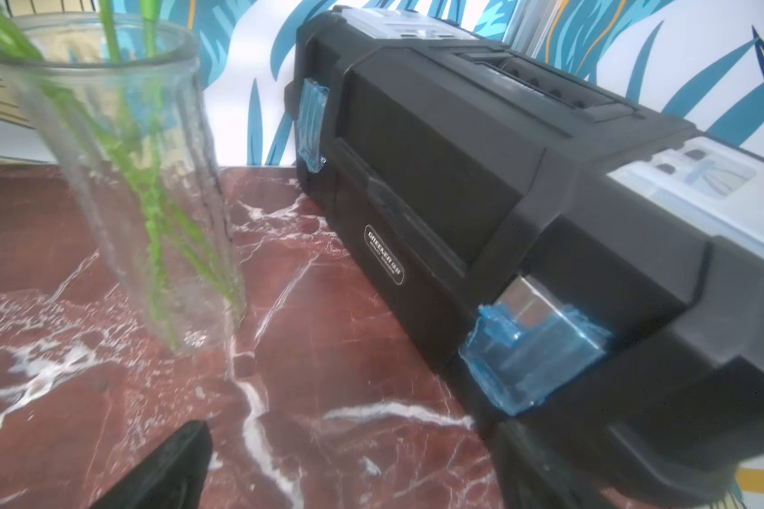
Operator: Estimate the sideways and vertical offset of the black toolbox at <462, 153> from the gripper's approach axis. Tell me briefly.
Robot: Move the gripper 0.062 m right and 0.064 m up.
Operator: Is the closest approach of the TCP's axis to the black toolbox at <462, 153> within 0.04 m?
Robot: Nope
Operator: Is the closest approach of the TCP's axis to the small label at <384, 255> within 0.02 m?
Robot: Nope
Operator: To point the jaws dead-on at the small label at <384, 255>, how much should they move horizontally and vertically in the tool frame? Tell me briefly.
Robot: The gripper should go 0.029 m right and 0.026 m down.
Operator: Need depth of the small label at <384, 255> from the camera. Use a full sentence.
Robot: The range from the camera to the small label at <384, 255> is 0.268 m.
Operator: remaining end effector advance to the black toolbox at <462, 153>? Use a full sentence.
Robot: The gripper's remaining advance to be level with the black toolbox at <462, 153> is 0.117 m.
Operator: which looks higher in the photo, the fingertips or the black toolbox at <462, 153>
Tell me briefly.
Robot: In the photo, the black toolbox at <462, 153> appears higher than the fingertips.
